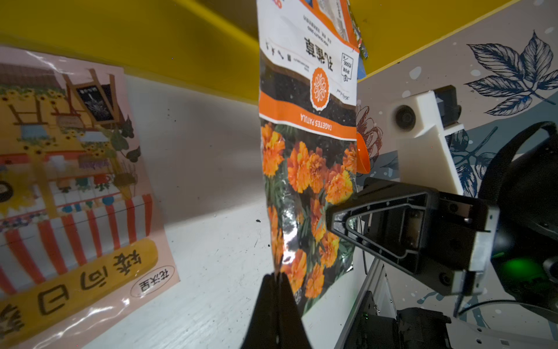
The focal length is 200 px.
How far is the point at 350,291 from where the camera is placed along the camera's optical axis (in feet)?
1.39

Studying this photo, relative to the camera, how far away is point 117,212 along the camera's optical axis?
0.468 feet

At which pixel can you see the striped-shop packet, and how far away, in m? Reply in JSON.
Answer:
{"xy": [75, 181], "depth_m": 0.129}

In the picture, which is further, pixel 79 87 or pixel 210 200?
pixel 210 200

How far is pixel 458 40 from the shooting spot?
541 millimetres

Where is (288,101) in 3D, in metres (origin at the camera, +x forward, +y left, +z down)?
(0.112, -0.008, -0.037)

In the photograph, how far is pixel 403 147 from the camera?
187 millimetres

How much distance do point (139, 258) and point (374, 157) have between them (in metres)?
0.71

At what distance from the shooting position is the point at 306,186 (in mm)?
126

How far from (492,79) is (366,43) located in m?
0.46

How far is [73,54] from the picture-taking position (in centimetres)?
14.2

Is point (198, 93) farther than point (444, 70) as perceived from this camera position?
No

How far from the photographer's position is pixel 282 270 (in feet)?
0.35

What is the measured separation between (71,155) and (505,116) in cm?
81.7

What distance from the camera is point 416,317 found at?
0.37 m

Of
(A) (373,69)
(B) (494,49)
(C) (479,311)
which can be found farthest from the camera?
(C) (479,311)

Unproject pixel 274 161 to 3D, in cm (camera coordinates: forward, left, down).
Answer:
(10.5, 0.1, -0.5)

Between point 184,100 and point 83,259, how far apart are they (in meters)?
0.15
